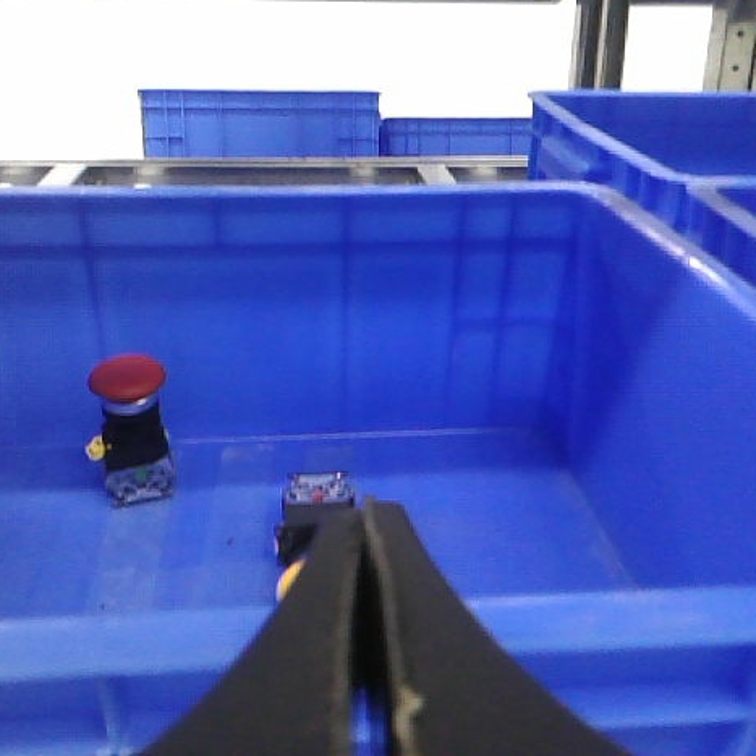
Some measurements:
The distance from the camera to the blue supply crate near x=188, y=123 is 1224 millimeters.
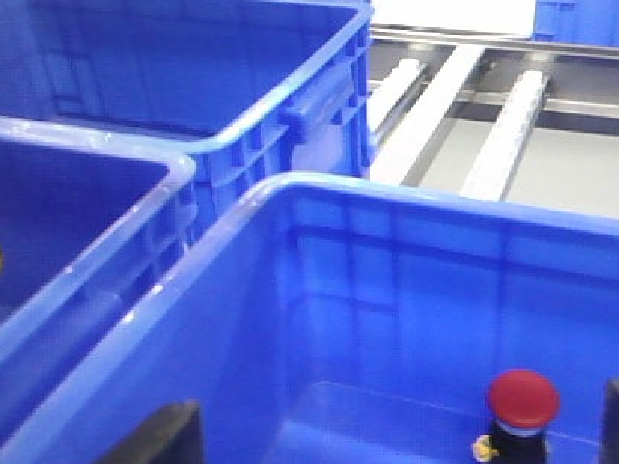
The distance from the camera to the red button near x=523, y=396 is 388 millimeters.
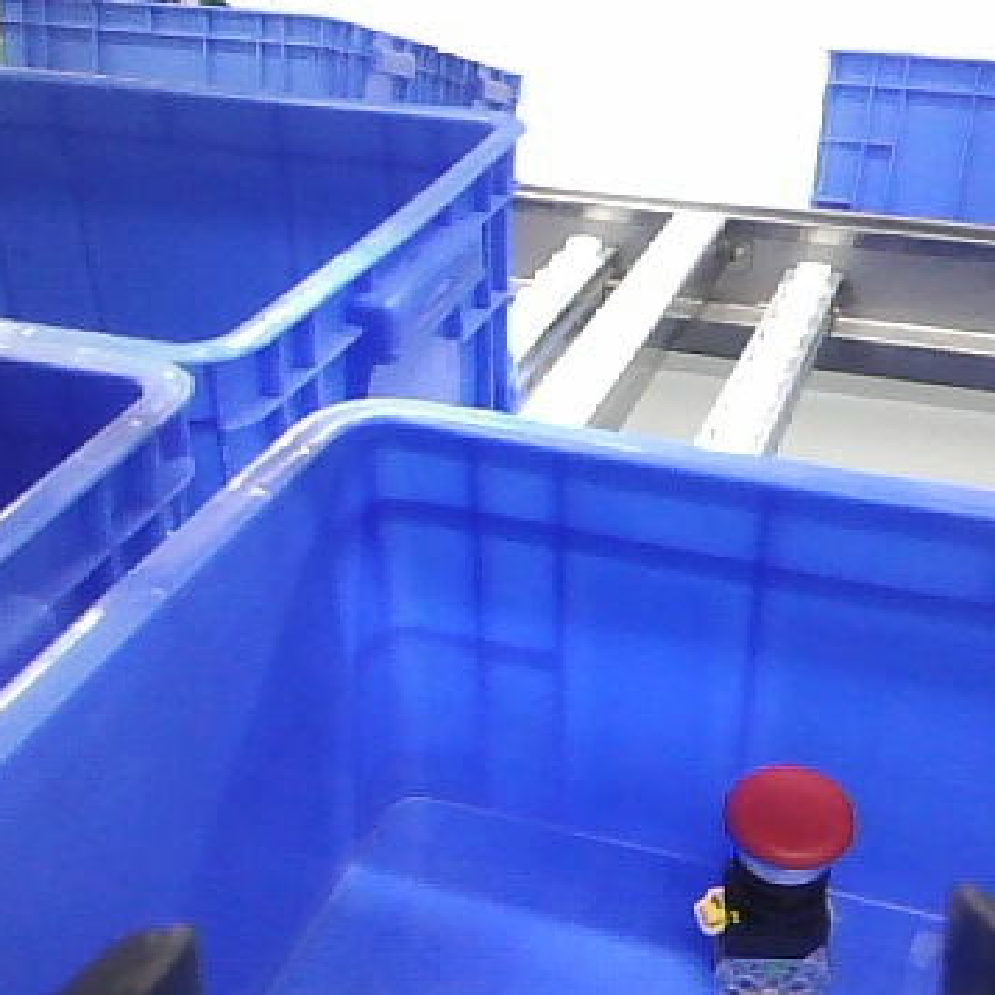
The distance from the camera to the blue supply crate near x=982, y=140 is 1122 millimeters.
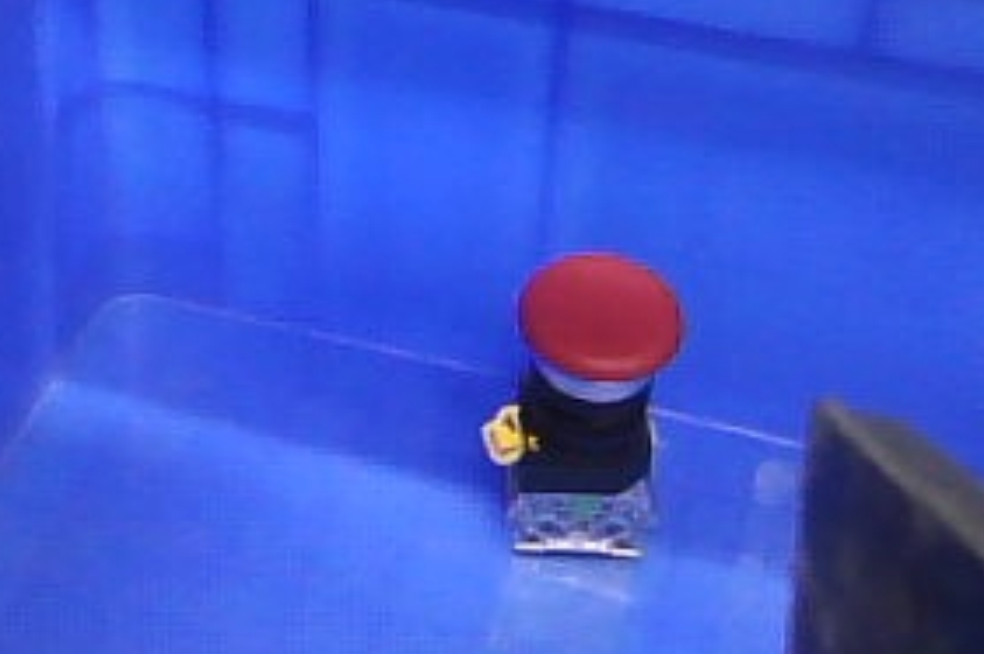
The distance from the camera to the red button is 390 millimeters.
